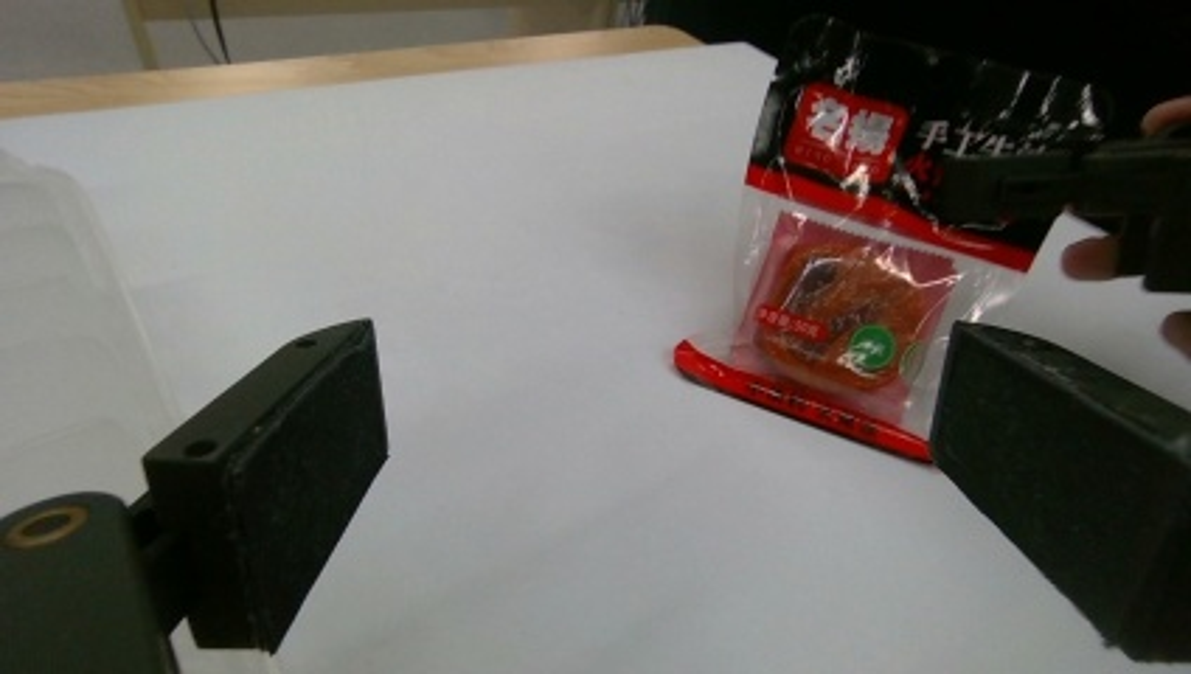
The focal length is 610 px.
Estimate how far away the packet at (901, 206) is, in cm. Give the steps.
True size ~ 14.6 cm
Edges: (823, 425), (956, 55)
Size in pixels = sqrt((956 - 823)**2 + (425 - 55)**2) = 393 px
Distance from the camera = focal length * true size / size in pixels = 610 * 14.6 / 393 = 22.7 cm
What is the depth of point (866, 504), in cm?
21.7
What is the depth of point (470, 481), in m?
0.201
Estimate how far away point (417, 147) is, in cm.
34.7
